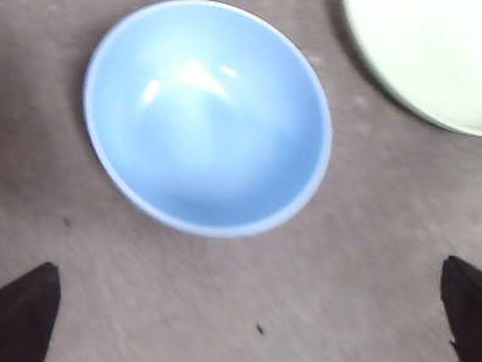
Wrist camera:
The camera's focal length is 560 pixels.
1. what sideways move puts the gripper in line with the green plate at (455,28)? Measure in cm. Roughly is fine. Answer in a sentence.
Seen from the wrist camera, the green plate at (455,28) is offset from the fingertips by 17cm right.
2. How far off is the blue bowl at (209,118) from the hand's fingertips? Measure in cm. Roughly is fine. Answer in a sentence.
From the end effector fingertips to the blue bowl at (209,118) it is 23cm.
3. tcp to the green plate at (455,28) along the approach axis, how far
Measure in cm. Roughly is fine. Answer in a sentence.
The approach depth from the fingertips to the green plate at (455,28) is about 36cm.
